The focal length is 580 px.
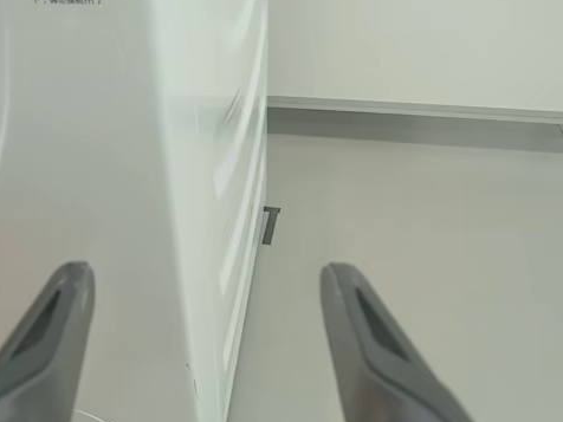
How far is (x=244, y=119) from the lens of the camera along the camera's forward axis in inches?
20.91

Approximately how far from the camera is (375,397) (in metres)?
0.09

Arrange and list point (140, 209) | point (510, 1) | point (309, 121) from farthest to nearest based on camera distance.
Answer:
point (309, 121) > point (510, 1) > point (140, 209)

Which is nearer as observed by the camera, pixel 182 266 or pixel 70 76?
pixel 70 76

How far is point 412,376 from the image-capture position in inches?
3.53

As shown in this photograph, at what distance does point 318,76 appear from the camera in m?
0.90

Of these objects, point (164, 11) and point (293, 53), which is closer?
point (164, 11)

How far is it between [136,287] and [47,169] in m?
0.08

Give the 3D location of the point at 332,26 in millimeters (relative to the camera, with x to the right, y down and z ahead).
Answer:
(65, -257, 863)

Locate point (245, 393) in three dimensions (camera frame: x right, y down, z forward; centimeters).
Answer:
(-3.8, 18.5, 57.9)

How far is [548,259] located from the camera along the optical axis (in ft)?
2.52

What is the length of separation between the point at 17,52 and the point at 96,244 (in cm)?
10.5

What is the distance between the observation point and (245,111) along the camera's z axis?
54.5 centimetres

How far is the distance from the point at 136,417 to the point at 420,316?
0.38 metres

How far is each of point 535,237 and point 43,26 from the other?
0.72 meters

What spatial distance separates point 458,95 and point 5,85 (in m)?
0.76

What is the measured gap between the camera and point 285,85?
916mm

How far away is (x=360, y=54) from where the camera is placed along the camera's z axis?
88.1cm

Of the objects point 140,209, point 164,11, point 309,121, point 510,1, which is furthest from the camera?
point 309,121

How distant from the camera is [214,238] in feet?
1.31

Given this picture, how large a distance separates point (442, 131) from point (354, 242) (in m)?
0.34

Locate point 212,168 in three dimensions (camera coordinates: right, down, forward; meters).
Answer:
(-0.046, -0.028, 0.375)

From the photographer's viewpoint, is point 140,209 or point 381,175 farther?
point 381,175
